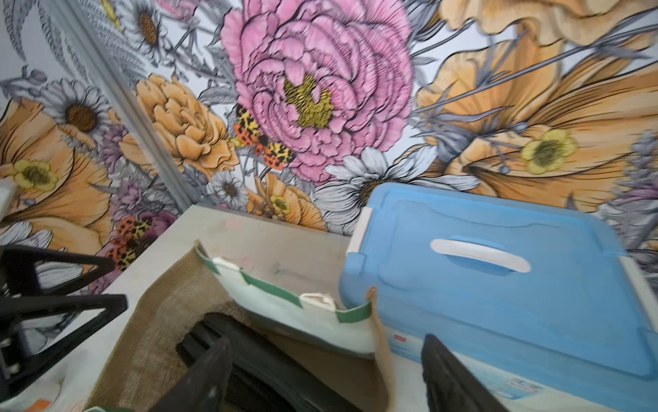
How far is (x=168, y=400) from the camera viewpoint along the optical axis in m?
0.065

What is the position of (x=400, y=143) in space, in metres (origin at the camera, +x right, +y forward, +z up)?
(0.136, 0.406, 0.116)

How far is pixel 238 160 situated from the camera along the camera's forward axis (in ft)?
1.925

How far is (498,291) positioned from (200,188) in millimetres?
763

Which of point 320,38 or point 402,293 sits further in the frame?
point 320,38

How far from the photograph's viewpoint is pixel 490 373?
277 mm

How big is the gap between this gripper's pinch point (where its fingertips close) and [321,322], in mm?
176

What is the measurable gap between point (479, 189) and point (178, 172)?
0.787m

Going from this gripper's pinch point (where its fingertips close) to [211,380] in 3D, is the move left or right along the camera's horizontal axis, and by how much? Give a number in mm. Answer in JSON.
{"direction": "left", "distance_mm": 38}

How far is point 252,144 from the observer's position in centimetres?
53.3

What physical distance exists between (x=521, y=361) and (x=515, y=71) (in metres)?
0.310

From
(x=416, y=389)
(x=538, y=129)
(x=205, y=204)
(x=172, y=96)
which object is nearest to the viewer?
(x=538, y=129)

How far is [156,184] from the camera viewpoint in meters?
0.662

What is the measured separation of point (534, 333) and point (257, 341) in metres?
0.314

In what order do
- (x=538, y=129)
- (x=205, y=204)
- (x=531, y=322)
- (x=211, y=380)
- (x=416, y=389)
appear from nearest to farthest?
(x=211, y=380), (x=531, y=322), (x=538, y=129), (x=416, y=389), (x=205, y=204)

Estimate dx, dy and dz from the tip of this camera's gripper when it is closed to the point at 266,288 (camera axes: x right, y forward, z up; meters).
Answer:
(-0.062, 0.154, -0.024)

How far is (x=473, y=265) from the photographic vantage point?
306mm

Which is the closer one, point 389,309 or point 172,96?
point 389,309

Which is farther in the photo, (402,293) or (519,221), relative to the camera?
(519,221)

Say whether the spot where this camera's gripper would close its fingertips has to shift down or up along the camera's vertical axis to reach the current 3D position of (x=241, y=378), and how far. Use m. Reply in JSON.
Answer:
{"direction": "down", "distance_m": 0.121}

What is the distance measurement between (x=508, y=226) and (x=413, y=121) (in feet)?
0.677

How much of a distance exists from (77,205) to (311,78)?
1.923 ft

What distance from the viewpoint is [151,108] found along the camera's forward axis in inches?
22.25

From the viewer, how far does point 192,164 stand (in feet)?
2.174

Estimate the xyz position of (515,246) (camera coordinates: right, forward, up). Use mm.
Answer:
(268, 320, -41)

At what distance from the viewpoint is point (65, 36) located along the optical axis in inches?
18.07

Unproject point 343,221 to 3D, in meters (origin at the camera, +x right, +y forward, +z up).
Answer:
(0.052, 0.590, -0.018)
